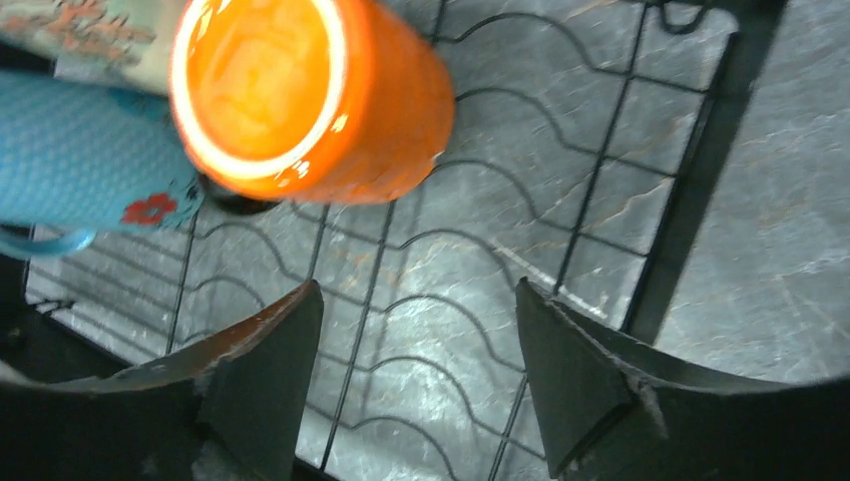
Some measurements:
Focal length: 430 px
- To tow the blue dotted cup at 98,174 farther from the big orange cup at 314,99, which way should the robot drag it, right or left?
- left
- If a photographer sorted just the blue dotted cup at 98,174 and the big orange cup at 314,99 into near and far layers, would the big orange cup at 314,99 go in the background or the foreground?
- the foreground
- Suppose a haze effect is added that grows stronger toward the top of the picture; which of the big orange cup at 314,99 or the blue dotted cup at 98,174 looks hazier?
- the big orange cup
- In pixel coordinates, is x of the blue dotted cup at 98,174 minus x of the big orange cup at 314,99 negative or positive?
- negative
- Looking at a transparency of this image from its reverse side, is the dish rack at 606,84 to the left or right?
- left
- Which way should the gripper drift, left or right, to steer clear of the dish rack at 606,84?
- left
